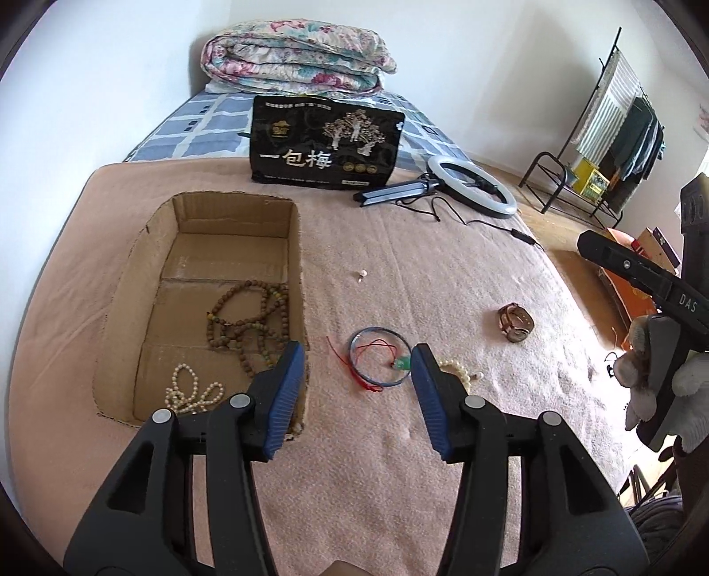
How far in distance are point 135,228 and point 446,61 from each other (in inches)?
68.09

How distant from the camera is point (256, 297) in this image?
0.280 m

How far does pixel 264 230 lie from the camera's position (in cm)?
33.2

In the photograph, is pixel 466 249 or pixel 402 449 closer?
pixel 402 449

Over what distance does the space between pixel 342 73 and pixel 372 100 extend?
20.5cm

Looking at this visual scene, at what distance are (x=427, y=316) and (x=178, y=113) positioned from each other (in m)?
0.913

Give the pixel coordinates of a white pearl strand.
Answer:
(191, 395)

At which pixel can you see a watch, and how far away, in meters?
(514, 321), 0.347 meters

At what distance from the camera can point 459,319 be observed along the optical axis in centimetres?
33.4

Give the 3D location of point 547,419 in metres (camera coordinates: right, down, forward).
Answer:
(0.060, 0.044, 0.061)

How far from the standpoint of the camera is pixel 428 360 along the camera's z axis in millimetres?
101

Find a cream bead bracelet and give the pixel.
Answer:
[457,370]

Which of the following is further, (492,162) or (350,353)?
(492,162)

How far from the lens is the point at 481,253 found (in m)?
0.445

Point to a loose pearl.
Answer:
[362, 275]

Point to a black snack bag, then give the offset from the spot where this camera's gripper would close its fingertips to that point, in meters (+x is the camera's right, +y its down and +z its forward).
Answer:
(326, 142), offset (-0.045, -0.248, 0.255)

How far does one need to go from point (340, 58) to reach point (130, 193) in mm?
870

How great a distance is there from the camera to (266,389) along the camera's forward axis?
3.24 inches

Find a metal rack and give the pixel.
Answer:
[547,204]

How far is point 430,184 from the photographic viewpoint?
1.703ft

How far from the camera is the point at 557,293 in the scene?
43.7cm

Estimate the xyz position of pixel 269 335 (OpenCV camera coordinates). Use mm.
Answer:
(-84, 54, 253)

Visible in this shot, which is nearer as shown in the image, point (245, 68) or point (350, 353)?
point (350, 353)
